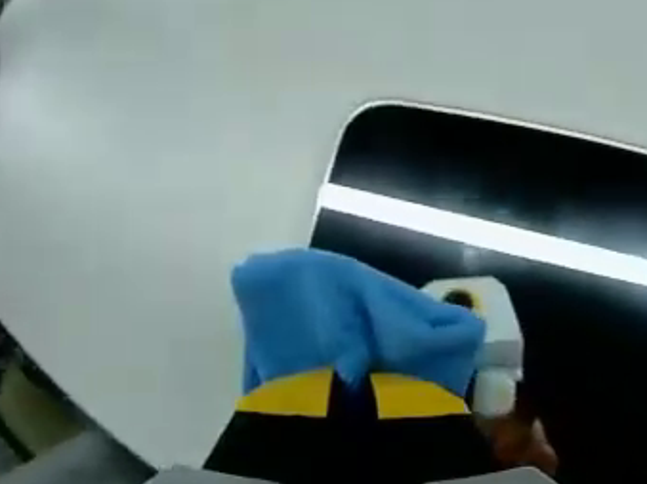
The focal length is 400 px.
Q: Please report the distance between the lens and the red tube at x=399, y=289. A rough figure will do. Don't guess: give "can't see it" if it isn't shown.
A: can't see it
Q: Is pixel x=512, y=193 less than 90 mm away from where the picture was taken? (Y/N)
A: N
Q: Locate a crumpled bright blue cleaning cloth and estimate the distance from the camera (mm). Don't guess: give "can't see it" if it isn't shown.
A: x=344, y=319, 119 mm
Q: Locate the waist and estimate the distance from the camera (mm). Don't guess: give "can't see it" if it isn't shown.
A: can't see it
